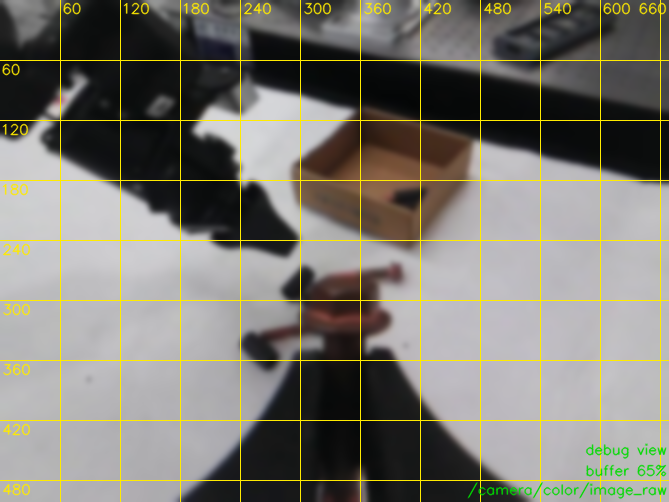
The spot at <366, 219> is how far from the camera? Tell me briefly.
The depth is 21.1 inches.

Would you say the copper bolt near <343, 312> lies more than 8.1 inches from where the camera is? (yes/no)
No

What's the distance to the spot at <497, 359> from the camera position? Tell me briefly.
Roughly 17.2 inches from the viewpoint.

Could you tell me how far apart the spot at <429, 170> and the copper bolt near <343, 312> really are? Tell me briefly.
Around 21.2 inches.

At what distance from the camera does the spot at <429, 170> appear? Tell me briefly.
24.5 inches.

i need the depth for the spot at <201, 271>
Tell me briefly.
About 20.6 inches from the camera.

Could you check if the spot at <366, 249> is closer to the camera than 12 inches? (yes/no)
No

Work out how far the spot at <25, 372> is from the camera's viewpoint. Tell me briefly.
It's roughly 17.7 inches from the lens.

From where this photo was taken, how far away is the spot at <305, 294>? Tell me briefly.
Maybe 19.5 inches.

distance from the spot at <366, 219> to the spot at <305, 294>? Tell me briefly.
That's roughly 4.1 inches.

